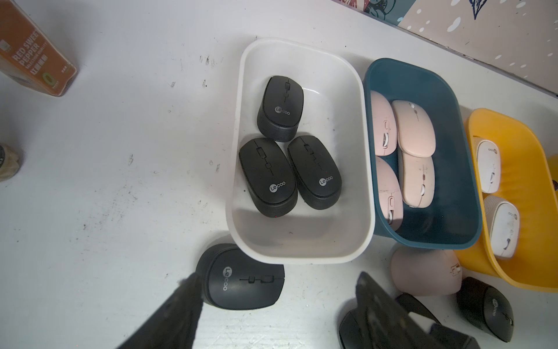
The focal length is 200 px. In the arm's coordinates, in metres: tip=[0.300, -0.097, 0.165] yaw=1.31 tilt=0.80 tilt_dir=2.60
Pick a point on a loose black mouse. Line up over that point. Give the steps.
Loose black mouse: at (241, 281)
Going straight down, the gripper lands at: (251, 259)
Gap right in the image ~ -0.003 m
Gap up in the image ~ -0.023 m
Image right, in the arm's axes = (cos(yaw), sin(yaw)) = (cos(1.31), sin(1.31)) = (0.258, 0.966)
Image up, in the arm's axes = (-sin(yaw), cos(yaw)) = (-0.966, 0.258)
Move = gap right * image right + gap up * image up = -0.003 * (0.258, 0.966) + (-0.023) * (-0.966, 0.258) = (0.021, -0.009) m
Goal = tip + move = (0.300, -0.097) + (0.021, -0.009) = (0.321, -0.106) m
Length of the move = sqrt(0.021**2 + (-0.009)**2) = 0.023 m
Lined up before moving (within 0.02 m)? 0.023 >= 0.02, so no
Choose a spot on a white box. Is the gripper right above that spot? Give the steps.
White box: at (237, 120)
Going straight down, the gripper lands at: (251, 259)
Gap right in the image ~ -0.019 m
Gap up in the image ~ 0.128 m
Image right, in the arm's axes = (cos(yaw), sin(yaw)) = (cos(1.31), sin(1.31)) = (0.258, 0.966)
Image up, in the arm's axes = (-sin(yaw), cos(yaw)) = (-0.966, 0.258)
Move = gap right * image right + gap up * image up = -0.019 * (0.258, 0.966) + 0.128 * (-0.966, 0.258) = (-0.129, 0.015) m
Goal = tip + move = (0.300, -0.097) + (-0.129, 0.015) = (0.171, -0.082) m
Length of the move = sqrt((-0.129)**2 + 0.015**2) = 0.130 m
Lined up (within 0.02 m)? 0.130 >= 0.02, so no
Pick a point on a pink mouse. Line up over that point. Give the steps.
Pink mouse: at (423, 271)
Going straight down, the gripper lands at: (251, 259)
Gap right in the image ~ 0.231 m
Gap up in the image ~ -0.025 m
Image right, in the arm's axes = (cos(yaw), sin(yaw)) = (cos(1.31), sin(1.31)) = (0.258, 0.966)
Image up, in the arm's axes = (-sin(yaw), cos(yaw)) = (-0.966, 0.258)
Move = gap right * image right + gap up * image up = 0.231 * (0.258, 0.966) + (-0.025) * (-0.966, 0.258) = (0.084, 0.217) m
Goal = tip + move = (0.300, -0.097) + (0.084, 0.217) = (0.384, 0.120) m
Length of the move = sqrt(0.084**2 + 0.217**2) = 0.233 m
Lined up before moving (within 0.02 m)? 0.233 >= 0.02, so no
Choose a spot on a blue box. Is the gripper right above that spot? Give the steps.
Blue box: at (453, 169)
Going straight down, the gripper lands at: (251, 259)
Gap right in the image ~ 0.305 m
Gap up in the image ~ 0.106 m
Image right, in the arm's axes = (cos(yaw), sin(yaw)) = (cos(1.31), sin(1.31)) = (0.258, 0.966)
Image up, in the arm's axes = (-sin(yaw), cos(yaw)) = (-0.966, 0.258)
Move = gap right * image right + gap up * image up = 0.305 * (0.258, 0.966) + 0.106 * (-0.966, 0.258) = (-0.024, 0.322) m
Goal = tip + move = (0.300, -0.097) + (-0.024, 0.322) = (0.276, 0.225) m
Length of the move = sqrt((-0.024)**2 + 0.322**2) = 0.323 m
Lined up (within 0.02 m)? 0.323 >= 0.02, so no
